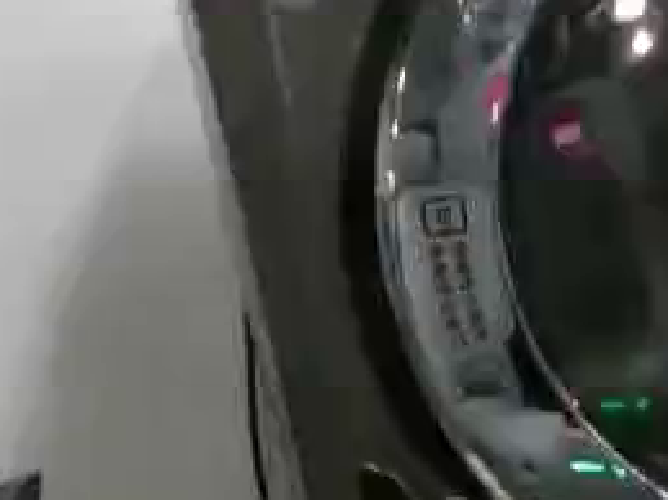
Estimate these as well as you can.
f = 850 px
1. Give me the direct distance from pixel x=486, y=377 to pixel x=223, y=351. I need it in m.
0.652 meters
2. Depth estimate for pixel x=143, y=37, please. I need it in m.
1.111 meters
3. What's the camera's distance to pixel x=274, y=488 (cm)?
108.1 centimeters
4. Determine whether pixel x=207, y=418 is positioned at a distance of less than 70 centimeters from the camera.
No
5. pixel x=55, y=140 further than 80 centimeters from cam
Yes
